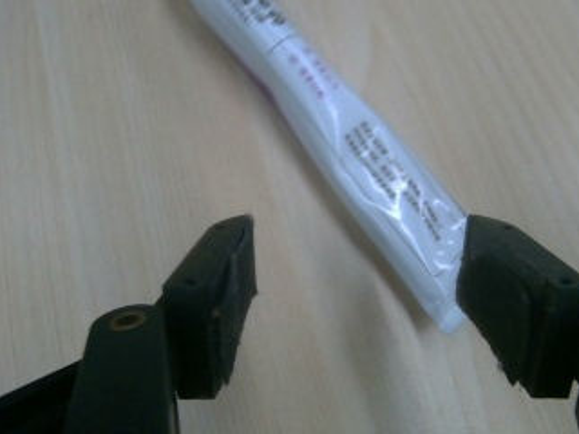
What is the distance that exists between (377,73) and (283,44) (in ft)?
0.179

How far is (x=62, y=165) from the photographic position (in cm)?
17.5

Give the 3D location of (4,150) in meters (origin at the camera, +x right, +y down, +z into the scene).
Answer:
(-0.121, -0.028, 0.178)

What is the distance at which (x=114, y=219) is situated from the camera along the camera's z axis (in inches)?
6.63

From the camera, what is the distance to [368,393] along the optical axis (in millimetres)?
147

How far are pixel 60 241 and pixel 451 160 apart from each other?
17.0 centimetres

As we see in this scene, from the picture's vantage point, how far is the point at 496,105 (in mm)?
181

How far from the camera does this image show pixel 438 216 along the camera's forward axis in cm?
14.8

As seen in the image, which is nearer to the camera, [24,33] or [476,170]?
[476,170]

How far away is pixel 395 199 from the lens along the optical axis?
14.7cm

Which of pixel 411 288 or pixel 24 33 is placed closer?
pixel 411 288

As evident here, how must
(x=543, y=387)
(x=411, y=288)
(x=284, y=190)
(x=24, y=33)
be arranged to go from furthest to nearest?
1. (x=24, y=33)
2. (x=284, y=190)
3. (x=411, y=288)
4. (x=543, y=387)

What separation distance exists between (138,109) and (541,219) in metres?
0.187

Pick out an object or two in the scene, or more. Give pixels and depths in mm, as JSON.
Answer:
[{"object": "white tube", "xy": [375, 170], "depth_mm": 150}]

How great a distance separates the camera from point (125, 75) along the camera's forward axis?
0.614 feet

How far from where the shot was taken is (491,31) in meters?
0.193

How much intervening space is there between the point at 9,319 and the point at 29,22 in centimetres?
13.7

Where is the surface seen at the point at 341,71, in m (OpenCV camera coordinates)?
(0.025, -0.070, 0.187)
